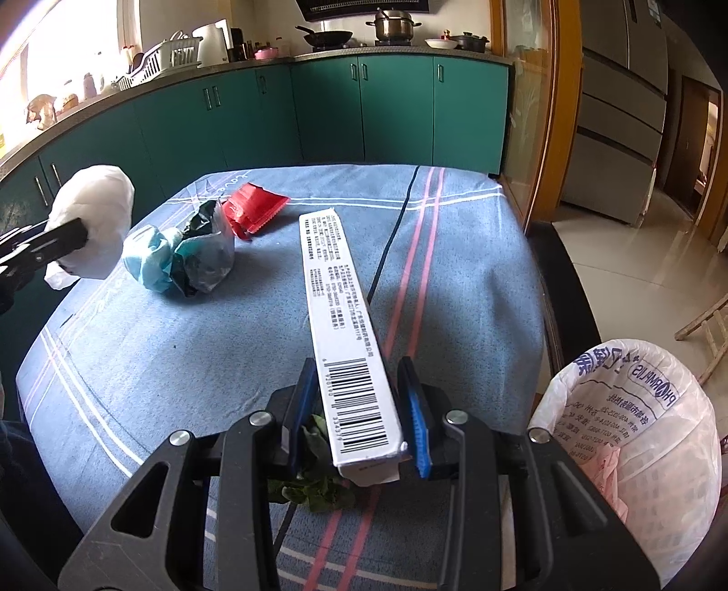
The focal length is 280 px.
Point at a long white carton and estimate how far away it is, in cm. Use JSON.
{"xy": [346, 314], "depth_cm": 10.9}
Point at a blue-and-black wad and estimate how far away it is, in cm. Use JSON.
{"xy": [182, 255], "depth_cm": 18.5}
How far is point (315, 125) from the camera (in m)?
1.523
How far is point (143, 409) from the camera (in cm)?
13.6
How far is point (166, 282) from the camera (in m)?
0.201
